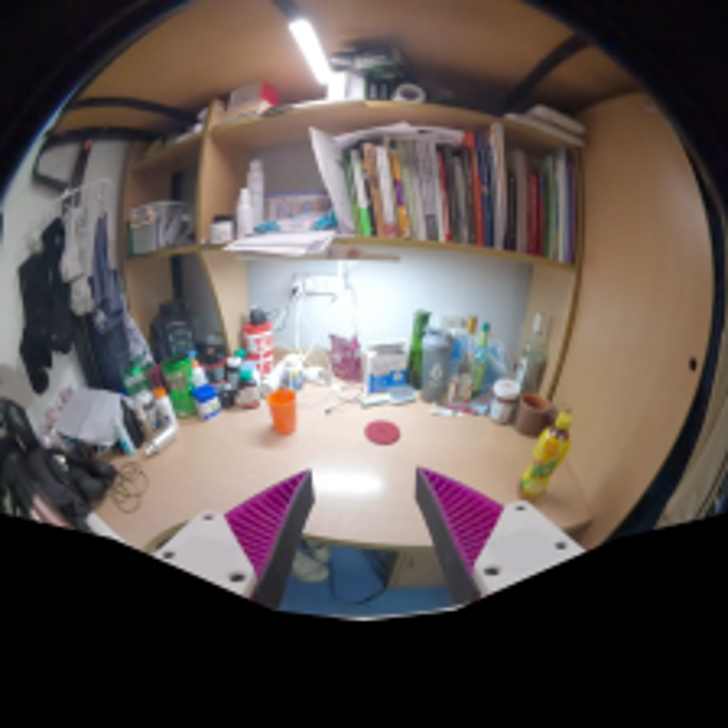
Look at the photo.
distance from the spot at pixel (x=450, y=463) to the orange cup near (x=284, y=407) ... 0.411 metres
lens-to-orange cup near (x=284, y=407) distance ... 0.651 metres
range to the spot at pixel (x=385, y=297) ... 1.020 metres
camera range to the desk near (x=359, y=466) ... 0.598 metres
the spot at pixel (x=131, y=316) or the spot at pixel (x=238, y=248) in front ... the spot at pixel (x=238, y=248)
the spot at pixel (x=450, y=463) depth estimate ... 0.610 metres
